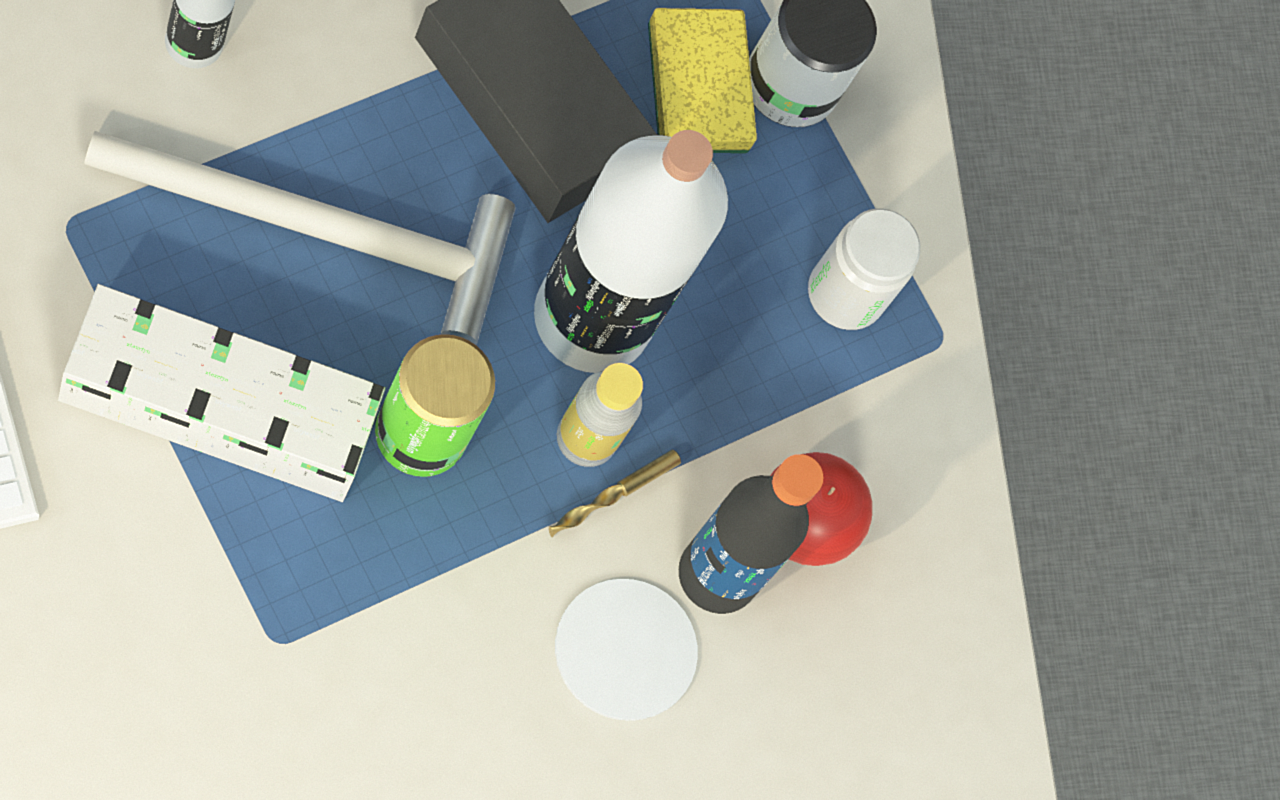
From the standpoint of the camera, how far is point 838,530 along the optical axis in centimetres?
254.4

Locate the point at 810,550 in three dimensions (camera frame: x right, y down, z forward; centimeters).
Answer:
(12.0, 10.6, 255.0)

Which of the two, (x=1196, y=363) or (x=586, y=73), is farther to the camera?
(x=1196, y=363)

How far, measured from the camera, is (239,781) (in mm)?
2464

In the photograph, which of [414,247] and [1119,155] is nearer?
[414,247]

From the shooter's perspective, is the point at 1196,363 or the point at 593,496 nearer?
the point at 593,496

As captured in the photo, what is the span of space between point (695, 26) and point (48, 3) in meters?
0.475

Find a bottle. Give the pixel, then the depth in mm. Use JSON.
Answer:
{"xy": [601, 415], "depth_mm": 2505}

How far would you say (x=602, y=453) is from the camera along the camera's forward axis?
256.4 cm

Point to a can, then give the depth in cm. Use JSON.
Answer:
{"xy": [810, 58], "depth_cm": 261.0}

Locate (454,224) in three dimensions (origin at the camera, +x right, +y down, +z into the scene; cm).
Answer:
(-13.5, -12.7, 262.9)

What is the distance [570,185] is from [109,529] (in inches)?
16.15

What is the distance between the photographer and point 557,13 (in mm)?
2639

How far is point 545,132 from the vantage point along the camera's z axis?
260.7 cm

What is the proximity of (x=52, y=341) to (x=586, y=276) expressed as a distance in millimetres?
381

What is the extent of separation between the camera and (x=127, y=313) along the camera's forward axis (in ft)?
8.172

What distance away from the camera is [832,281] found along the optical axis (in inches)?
102.87

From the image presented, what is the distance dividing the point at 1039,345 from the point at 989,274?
0.084 metres

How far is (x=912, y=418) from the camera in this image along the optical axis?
2658 millimetres
